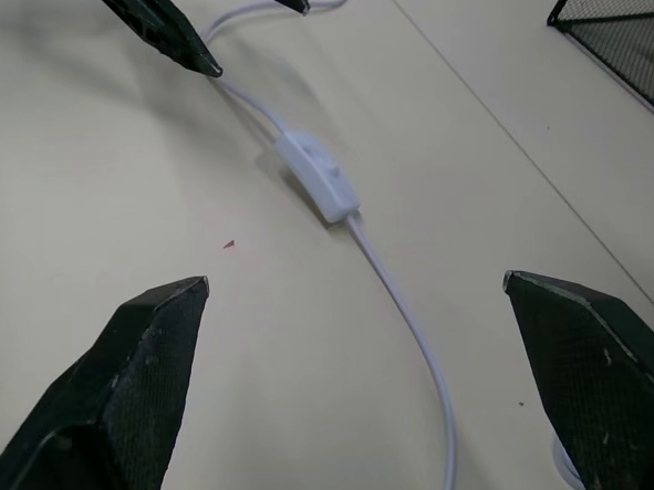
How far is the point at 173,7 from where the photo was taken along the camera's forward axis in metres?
0.233

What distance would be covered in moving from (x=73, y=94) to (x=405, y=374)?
25.9 cm

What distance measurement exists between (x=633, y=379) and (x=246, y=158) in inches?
9.37

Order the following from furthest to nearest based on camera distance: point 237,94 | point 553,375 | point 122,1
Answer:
point 237,94
point 122,1
point 553,375

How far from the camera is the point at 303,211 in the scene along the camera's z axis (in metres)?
0.255

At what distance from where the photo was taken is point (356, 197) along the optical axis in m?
0.270

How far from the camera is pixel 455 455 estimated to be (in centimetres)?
18.9

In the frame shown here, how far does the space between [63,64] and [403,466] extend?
0.311m

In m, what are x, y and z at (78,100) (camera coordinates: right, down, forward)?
(-0.155, -0.091, 0.265)

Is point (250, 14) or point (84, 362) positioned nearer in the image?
point (84, 362)

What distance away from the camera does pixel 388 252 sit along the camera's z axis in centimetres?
25.1

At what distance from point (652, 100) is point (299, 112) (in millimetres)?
365

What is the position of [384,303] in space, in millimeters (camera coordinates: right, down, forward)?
(30, 31, 230)

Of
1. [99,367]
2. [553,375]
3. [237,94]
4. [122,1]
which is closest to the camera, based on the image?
[99,367]

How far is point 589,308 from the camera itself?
7.4 cm

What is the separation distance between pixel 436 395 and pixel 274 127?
19.2 cm

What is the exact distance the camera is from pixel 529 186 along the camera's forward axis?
0.318 meters

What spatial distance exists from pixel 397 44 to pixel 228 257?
27.0 cm

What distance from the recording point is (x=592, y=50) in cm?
46.1

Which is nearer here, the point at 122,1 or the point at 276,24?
the point at 122,1

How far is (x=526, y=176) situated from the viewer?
0.323 meters

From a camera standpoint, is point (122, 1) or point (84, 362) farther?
point (122, 1)

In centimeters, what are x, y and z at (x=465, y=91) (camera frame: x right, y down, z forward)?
(11.7, -13.0, 37.1)
